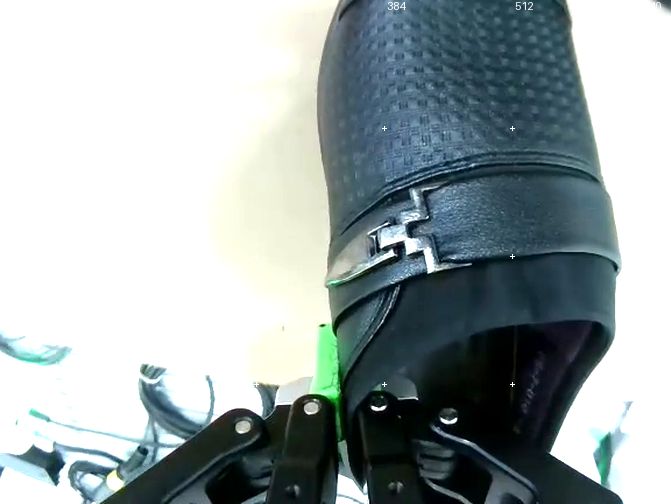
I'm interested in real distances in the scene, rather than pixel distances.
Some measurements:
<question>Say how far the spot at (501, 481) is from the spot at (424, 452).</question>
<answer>22 millimetres.</answer>
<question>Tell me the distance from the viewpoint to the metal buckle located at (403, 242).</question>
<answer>99 millimetres.</answer>
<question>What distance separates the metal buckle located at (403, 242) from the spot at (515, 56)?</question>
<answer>63 millimetres.</answer>
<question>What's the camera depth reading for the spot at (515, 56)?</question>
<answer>103 millimetres.</answer>
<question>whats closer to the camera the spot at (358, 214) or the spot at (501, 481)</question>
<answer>The spot at (501, 481).</answer>
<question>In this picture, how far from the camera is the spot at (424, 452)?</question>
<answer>94 millimetres.</answer>
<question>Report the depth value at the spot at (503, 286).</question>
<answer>88 millimetres.</answer>
